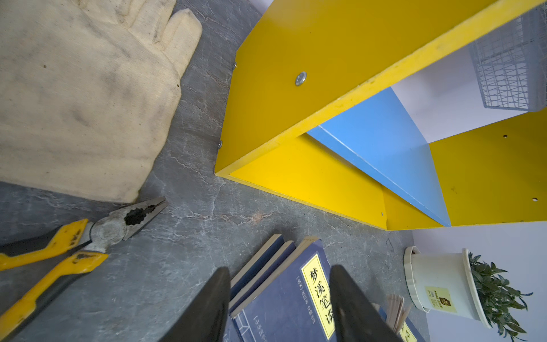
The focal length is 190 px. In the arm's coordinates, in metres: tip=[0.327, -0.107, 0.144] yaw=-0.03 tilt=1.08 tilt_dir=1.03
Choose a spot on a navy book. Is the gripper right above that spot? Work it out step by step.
Navy book: at (285, 312)
Going straight down, the gripper lands at: (180, 270)
Error right in the picture ≈ 0.105 m
Error up in the picture ≈ -0.041 m
Picture right, in the arm's axes = (cos(yaw), sin(yaw)) = (cos(-0.03), sin(-0.03)) = (1.000, -0.030)
Picture up, in the arm's axes = (-sin(yaw), cos(yaw)) = (0.030, 1.000)
Move = error right × picture right + error up × picture up = 0.105 × (1.000, -0.030) + (-0.041) × (0.030, 1.000) = (0.104, -0.044) m
Target = tip + move = (0.327, -0.107) + (0.104, -0.044) = (0.431, -0.151) m
Length of the move = √(0.104² + (-0.044)²) = 0.113 m
Lined up (within 0.02 m)? 0.113 ≥ 0.02, so no
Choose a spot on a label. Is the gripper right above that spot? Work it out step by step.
Label: at (312, 270)
Going straight down, the gripper lands at: (180, 270)
Error right in the picture ≈ 0.143 m
Error up in the picture ≈ -0.003 m
Picture right, in the arm's axes = (cos(yaw), sin(yaw)) = (cos(-0.03), sin(-0.03)) = (1.000, -0.030)
Picture up, in the arm's axes = (-sin(yaw), cos(yaw)) = (0.030, 1.000)
Move = error right × picture right + error up × picture up = 0.143 × (1.000, -0.030) + (-0.003) × (0.030, 1.000) = (0.143, -0.007) m
Target = tip + move = (0.327, -0.107) + (0.143, -0.007) = (0.470, -0.114) m
Length of the move = √(0.143² + (-0.007)²) = 0.143 m
Lined up (within 0.02 m)? 0.143 ≥ 0.02, so no
